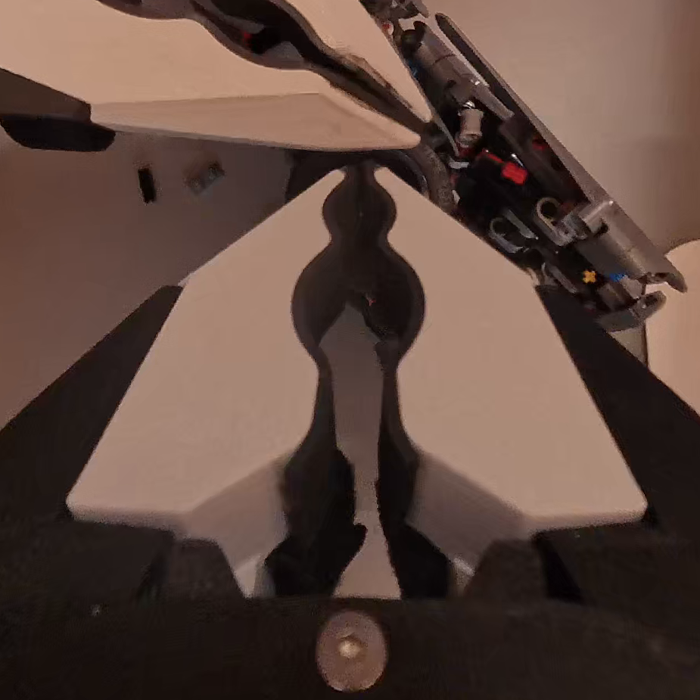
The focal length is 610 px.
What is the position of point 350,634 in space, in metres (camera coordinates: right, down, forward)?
(0.000, 0.023, 0.057)

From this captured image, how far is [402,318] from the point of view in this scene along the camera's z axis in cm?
10.4

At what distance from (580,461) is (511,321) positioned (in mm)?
23

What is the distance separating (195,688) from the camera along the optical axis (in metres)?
0.054

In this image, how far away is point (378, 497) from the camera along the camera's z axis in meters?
0.258

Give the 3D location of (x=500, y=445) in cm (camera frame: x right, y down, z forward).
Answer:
(1.7, 1.0, 7.4)

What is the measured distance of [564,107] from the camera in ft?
0.882

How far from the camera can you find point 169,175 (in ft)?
0.917

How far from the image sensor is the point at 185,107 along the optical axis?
4.26 inches

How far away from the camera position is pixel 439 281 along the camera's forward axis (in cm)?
9.6

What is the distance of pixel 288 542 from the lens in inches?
10.79

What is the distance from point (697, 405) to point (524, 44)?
179 mm

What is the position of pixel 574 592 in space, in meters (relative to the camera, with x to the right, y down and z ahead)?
(0.021, 0.022, 0.064)

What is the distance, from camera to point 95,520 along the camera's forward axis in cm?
6.8
